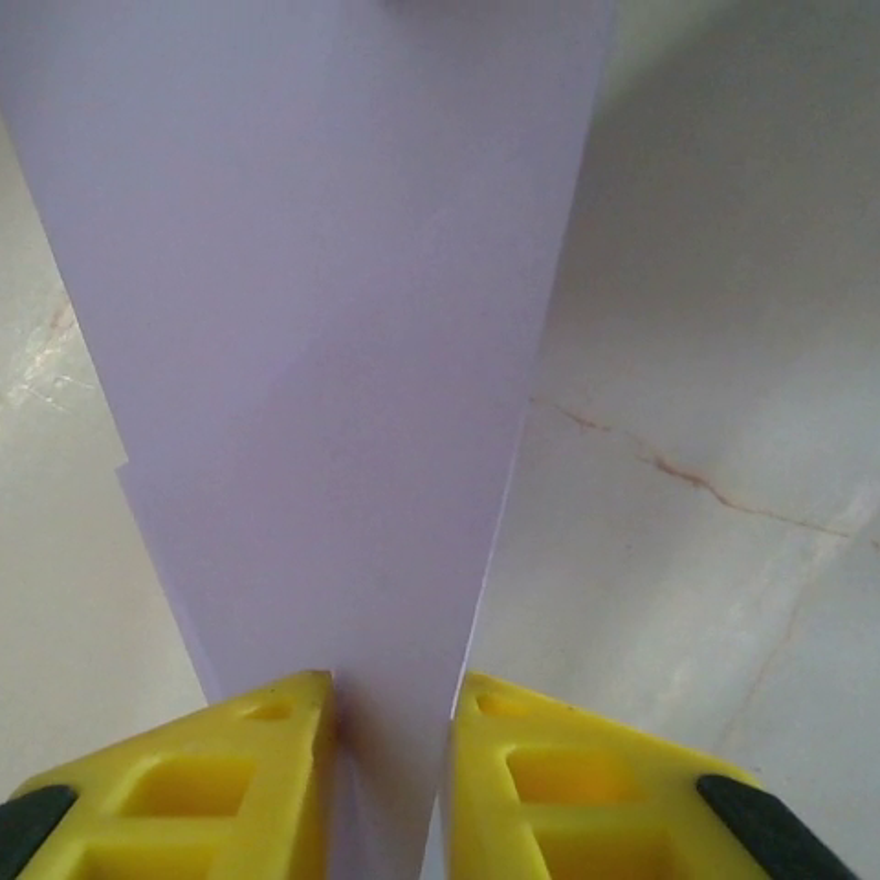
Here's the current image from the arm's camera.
Q1. Is moving up or moving down in the wrist cam view what aims the gripper at the lavender paper sheet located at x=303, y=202?
A. up
B. down
A1. A.

Q2. Tell me the along-axis distance from the gripper's tips to the lavender paper sheet.
A. 1.2 inches
B. 2.3 inches
A2. B.

Q3. Where's the lavender paper sheet relative to the claw, left or right?
A. right
B. left
A3. B.

